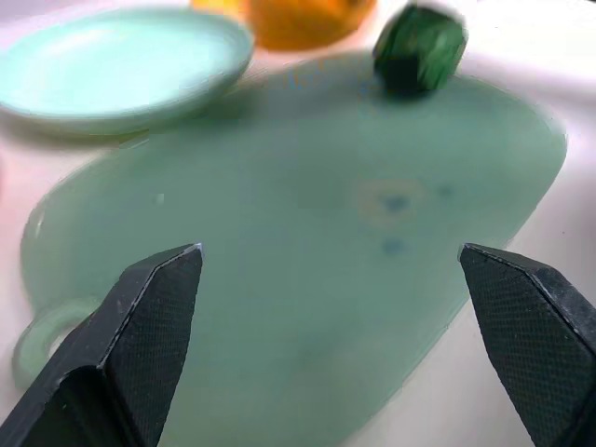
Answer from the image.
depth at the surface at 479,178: 21.0 centimetres
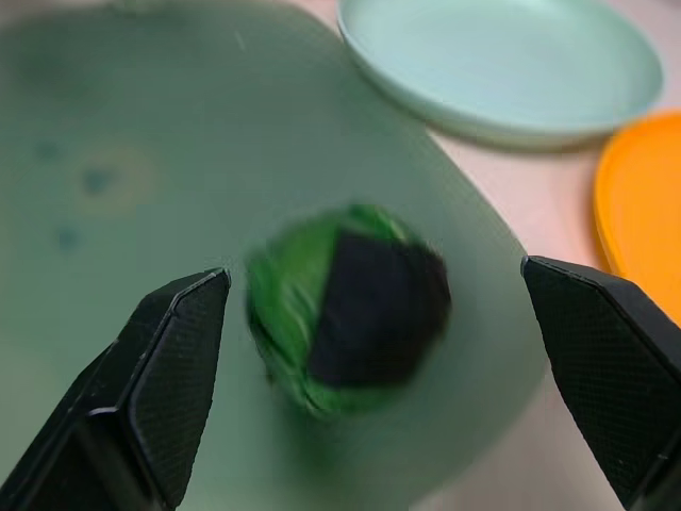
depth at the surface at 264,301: 10.5 centimetres
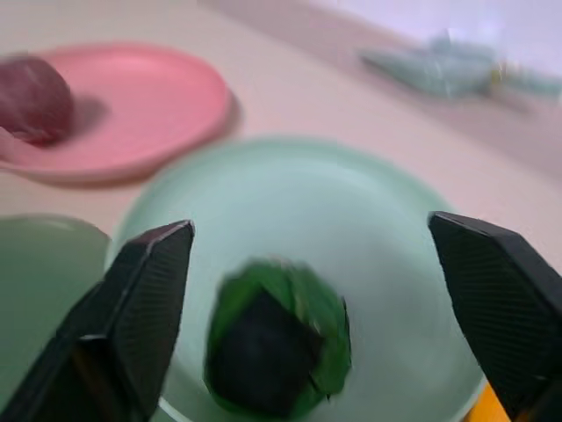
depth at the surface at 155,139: 26.7 centimetres
